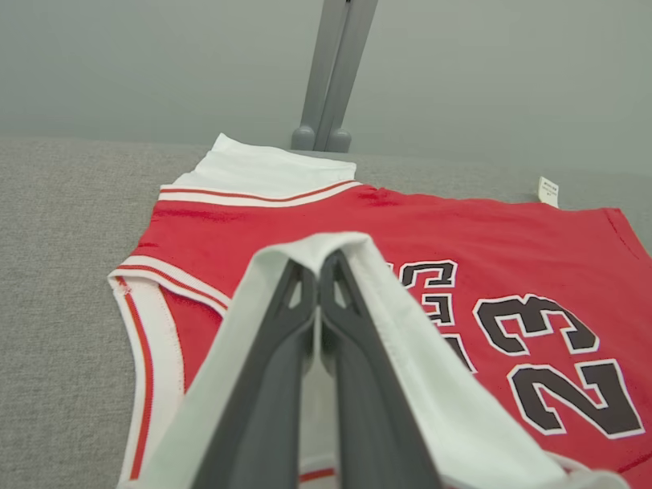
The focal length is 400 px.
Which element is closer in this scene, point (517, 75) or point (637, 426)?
point (637, 426)

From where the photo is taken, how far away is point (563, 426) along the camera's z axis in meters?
0.22

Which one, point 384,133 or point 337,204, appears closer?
point 337,204

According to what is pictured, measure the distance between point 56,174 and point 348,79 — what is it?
0.48m

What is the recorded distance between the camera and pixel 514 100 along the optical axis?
732 millimetres

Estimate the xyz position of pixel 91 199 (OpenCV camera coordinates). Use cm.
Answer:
(-16.4, -3.2, 26.3)

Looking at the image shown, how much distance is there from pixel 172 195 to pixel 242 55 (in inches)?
15.03

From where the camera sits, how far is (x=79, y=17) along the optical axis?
1.577 ft

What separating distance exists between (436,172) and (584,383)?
23.3 centimetres

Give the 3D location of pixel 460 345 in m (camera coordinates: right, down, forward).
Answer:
(0.081, 0.060, 0.239)

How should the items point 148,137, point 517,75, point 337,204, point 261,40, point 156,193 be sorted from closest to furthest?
point 156,193 < point 337,204 < point 261,40 < point 148,137 < point 517,75

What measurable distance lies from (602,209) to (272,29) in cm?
47.4

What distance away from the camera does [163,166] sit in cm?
31.3

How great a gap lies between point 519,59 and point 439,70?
0.14 meters

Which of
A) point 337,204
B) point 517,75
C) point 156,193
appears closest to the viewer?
point 156,193

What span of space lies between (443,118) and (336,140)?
0.20 meters

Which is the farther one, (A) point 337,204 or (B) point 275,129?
(B) point 275,129

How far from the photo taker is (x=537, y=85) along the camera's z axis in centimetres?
71.8

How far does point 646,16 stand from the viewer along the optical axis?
66.6 centimetres

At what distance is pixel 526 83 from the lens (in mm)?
710

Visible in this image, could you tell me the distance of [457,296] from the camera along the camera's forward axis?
0.27 metres

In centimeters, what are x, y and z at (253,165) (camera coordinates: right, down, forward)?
(-6.4, -7.1, 34.2)

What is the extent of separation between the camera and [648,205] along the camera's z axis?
1.520 feet
